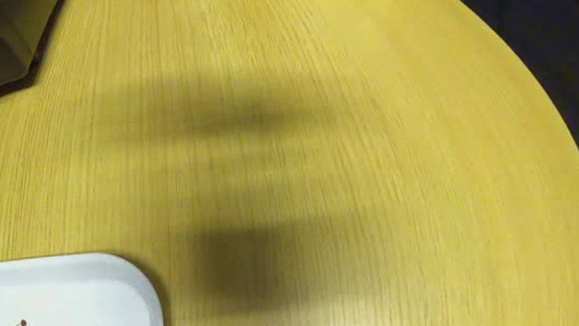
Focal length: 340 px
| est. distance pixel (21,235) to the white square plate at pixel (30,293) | 4.0 centimeters |
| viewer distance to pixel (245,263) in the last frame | 15.2 centimeters |
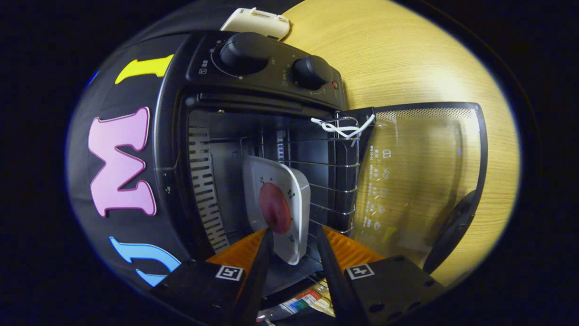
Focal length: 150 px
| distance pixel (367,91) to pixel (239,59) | 14.8 centimeters |
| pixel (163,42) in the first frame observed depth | 21.7 centimeters |
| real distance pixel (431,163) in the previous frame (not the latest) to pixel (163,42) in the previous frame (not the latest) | 19.1 centimeters |
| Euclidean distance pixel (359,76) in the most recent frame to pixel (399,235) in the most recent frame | 22.7 centimeters |
